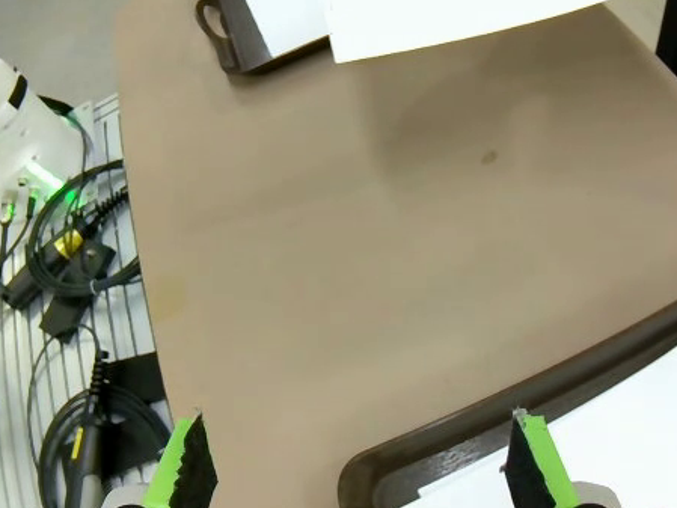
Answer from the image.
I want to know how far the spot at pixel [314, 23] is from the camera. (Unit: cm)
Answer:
roughly 62.8cm
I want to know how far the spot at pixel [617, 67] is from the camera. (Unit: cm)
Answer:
roughly 50.5cm
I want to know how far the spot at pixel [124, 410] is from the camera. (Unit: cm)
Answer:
roughly 60.7cm
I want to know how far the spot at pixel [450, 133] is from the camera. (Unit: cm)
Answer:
roughly 51.3cm
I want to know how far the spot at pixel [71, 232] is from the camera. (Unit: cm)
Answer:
roughly 74.0cm
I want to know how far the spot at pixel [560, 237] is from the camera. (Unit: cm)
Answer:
roughly 43.9cm
